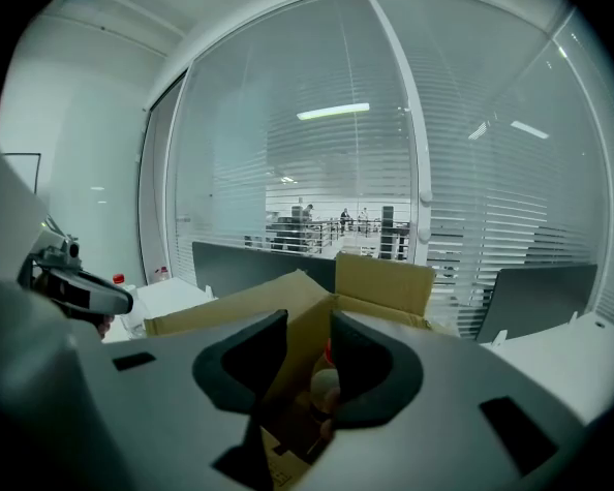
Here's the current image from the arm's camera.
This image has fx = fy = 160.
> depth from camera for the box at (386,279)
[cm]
25 cm
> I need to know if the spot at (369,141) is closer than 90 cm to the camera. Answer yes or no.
yes
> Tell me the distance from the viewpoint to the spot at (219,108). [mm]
537 mm
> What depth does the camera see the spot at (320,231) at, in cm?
48 cm
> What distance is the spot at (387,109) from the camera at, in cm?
33 cm
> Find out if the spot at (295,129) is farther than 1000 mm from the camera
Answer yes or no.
no
